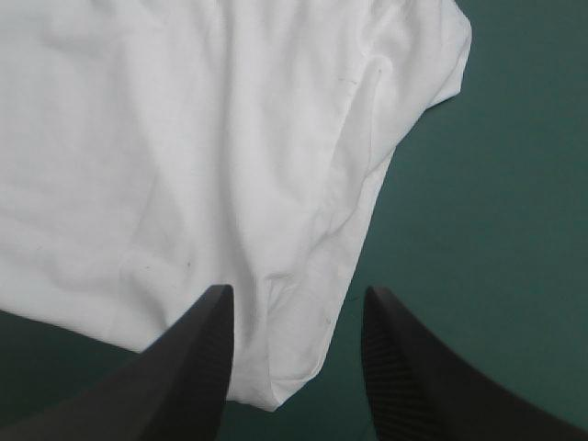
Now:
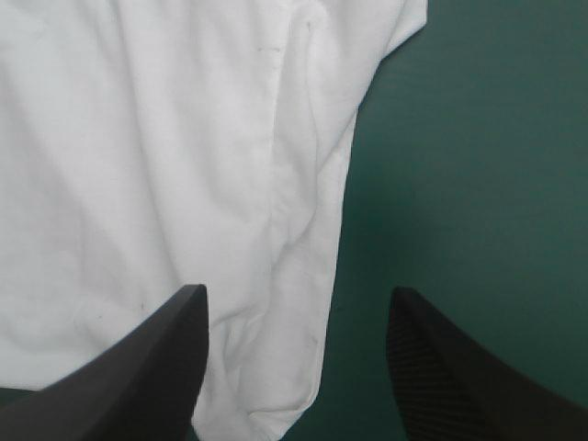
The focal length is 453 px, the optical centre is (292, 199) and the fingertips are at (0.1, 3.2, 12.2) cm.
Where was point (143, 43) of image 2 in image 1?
[246, 56]
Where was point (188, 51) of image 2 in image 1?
[282, 69]
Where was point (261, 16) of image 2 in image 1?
[346, 56]
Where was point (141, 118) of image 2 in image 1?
[231, 110]
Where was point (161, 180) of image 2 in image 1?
[238, 160]
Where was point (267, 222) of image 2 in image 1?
[317, 211]
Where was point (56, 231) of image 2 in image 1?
[125, 188]
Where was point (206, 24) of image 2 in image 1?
[302, 53]
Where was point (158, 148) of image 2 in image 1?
[241, 135]
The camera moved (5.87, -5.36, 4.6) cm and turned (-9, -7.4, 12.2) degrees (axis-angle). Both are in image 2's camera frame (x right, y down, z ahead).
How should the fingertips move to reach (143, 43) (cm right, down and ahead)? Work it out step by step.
Same point in image 1: (246, 56)
Lens distortion: small
With the camera's turn undone = (246, 56) rotated by (9, 7.4, -12.2) degrees = (265, -17)
Shift in x = 265 - 143 = 122 px
Pixels from centre = 265 - 292 = -27 px
Depth = (focal length * move right - pixels from centre * move ahead) / shift = (453 * 5.87 - (-27) * 4.6) / 122 = (2659.11 - (-124.2)) / 122 = 2783.31 / 122 = 22.8 cm
Right of the camera = (x - centre x) * depth / focal length = (143 - 292) * 22.8 / 453 = -7.5 cm
Down from the camera = (y - centre y) * depth / focal length = (43 - 199) * 22.8 / 453 = -7.9 cm
From the fingertips = (right, down, depth) - fingertips = (-7.5, -7.9, 22.8) - (0.1, 3.2, 12.2) = (-7.6, -11.1, 10.6) cm
Between the fingers? no
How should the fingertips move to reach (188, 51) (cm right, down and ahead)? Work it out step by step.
Same point in image 1: (282, 69)
Lens distortion: small
With the camera's turn undone = (282, 69) rotated by (9, 7.4, -12.2) degrees = (305, -13)
Shift in x = 305 - 188 = 117 px
Pixels from centre = 305 - 292 = 13 px
Depth = (focal length * move right - pixels from centre * move ahead) / shift = (453 * 5.87 - 13 * 4.6) / 117 = (2659.11 - 59.8) / 117 = 2599.31 / 117 = 22.2 cm
Right of the camera = (x - centre x) * depth / focal length = (188 - 292) * 22.2 / 453 = -5.1 cm
Down from the camera = (y - centre y) * depth / focal length = (51 - 199) * 22.2 / 453 = -7.3 cm
From the fingertips = (right, down, depth) - fingertips = (-5.1, -7.3, 22.2) - (0.1, 3.2, 12.2) = (-5.2, -10.5, 10.0) cm
Between the fingers? no
